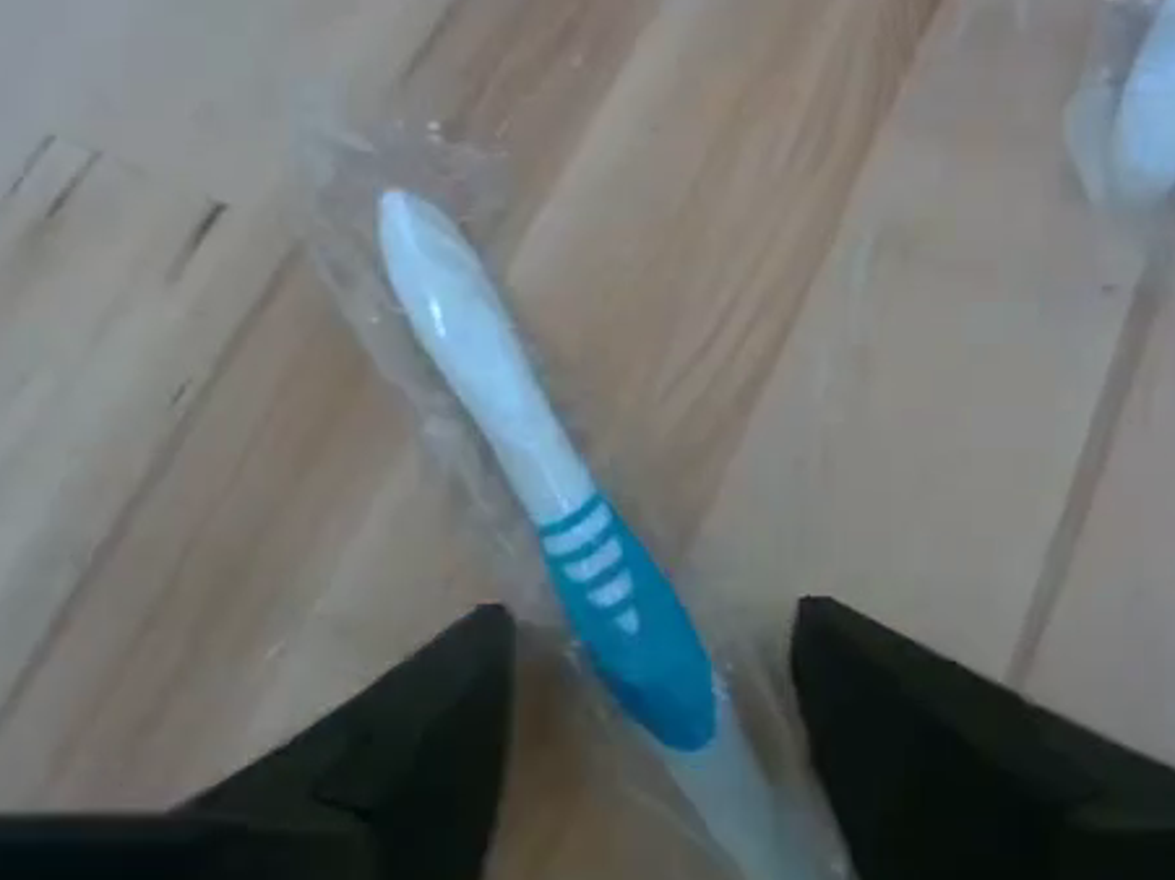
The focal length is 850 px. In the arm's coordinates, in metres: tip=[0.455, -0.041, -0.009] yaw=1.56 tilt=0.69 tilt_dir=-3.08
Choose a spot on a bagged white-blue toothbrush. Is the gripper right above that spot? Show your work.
Bagged white-blue toothbrush: pixel (540, 527)
Spot straight below the gripper: (664, 619)
Error right in the picture ≈ -0.015 m
Error up in the picture ≈ 0.010 m
Picture right, in the arm's axes = (cos(yaw), sin(yaw)) = (cos(1.56), sin(1.56)) = (0.011, 1.000)
Picture up, in the arm's axes = (-sin(yaw), cos(yaw)) = (-1.000, 0.011)
Move = error right · picture right + error up · picture up = -0.015 · (0.011, 1.000) + 0.010 · (-1.000, 0.011) = (-0.010, -0.015) m
Target = tip + move = (0.455, -0.041) + (-0.010, -0.015) = (0.445, -0.056) m
Length of the move = √((-0.010)² + (-0.015)²) = 0.018 m
Lined up (within 0.02 m)? 0.018 < 0.02, so yes
